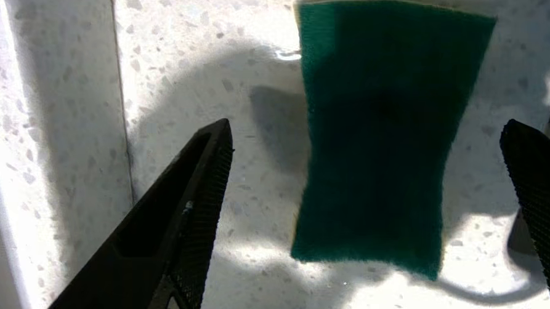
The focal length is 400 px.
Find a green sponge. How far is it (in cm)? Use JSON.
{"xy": [380, 135], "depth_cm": 13.4}
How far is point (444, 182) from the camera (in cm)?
15.0
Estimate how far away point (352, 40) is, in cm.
11.7
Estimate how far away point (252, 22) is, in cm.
13.6
